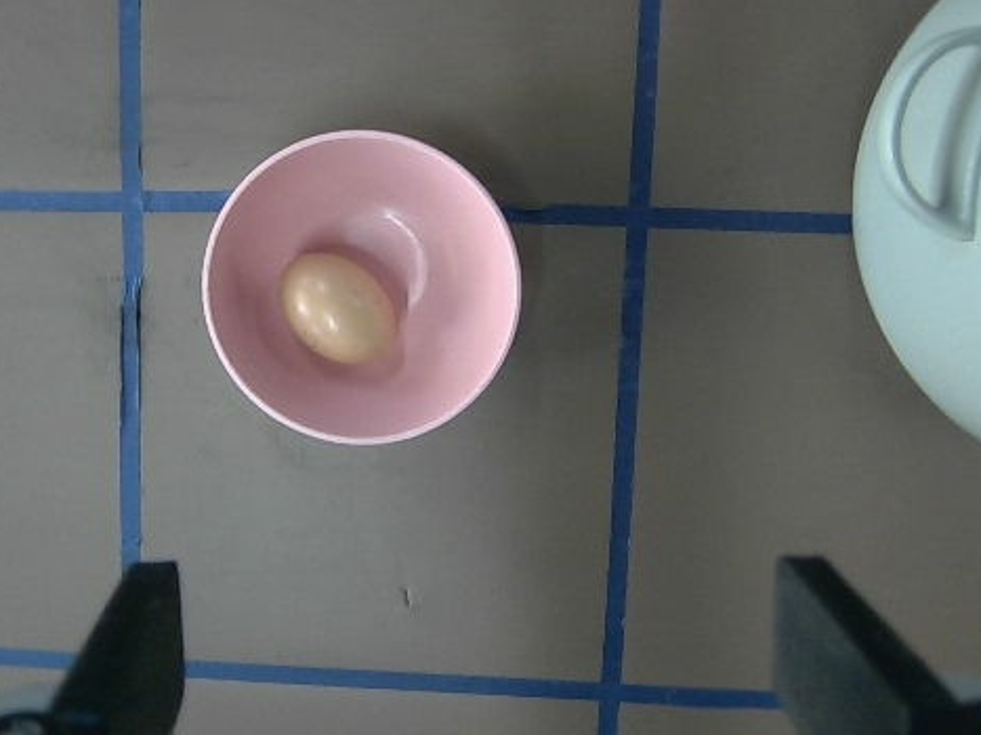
EE-frame vertical error the pink bowl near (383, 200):
up by 4 centimetres
in-plane offset from the gripper's centerline to the pot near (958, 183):
right by 18 centimetres, up by 6 centimetres
the pink bowl lateral side relative to the gripper:
left
